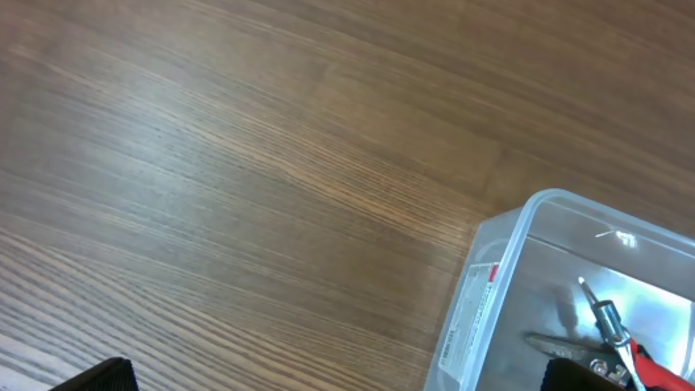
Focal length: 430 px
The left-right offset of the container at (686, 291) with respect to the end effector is 0.30 meters to the right.
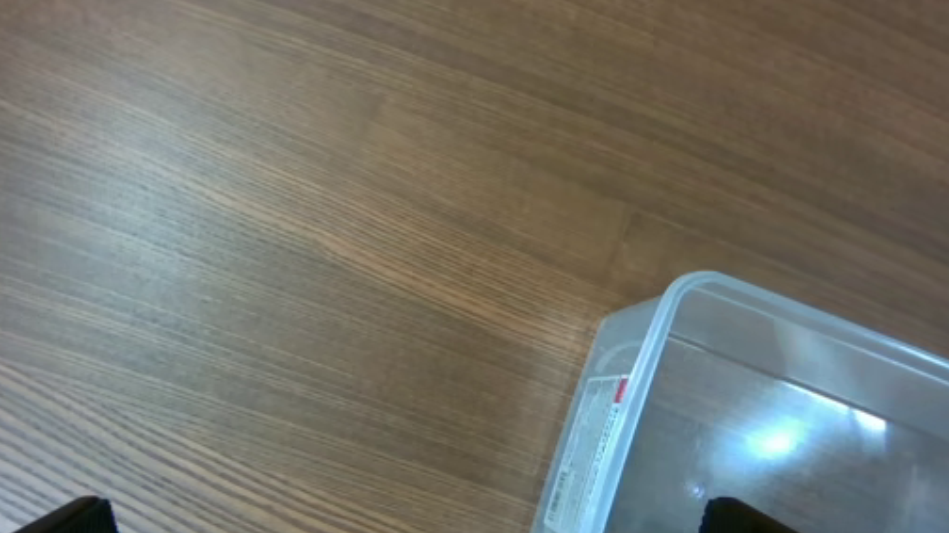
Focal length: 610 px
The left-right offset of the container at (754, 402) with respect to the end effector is 0.20 meters to the right.
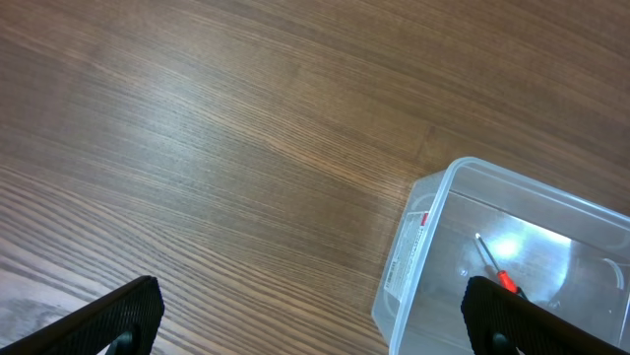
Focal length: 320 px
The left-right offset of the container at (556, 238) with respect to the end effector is 0.28 meters to the right.
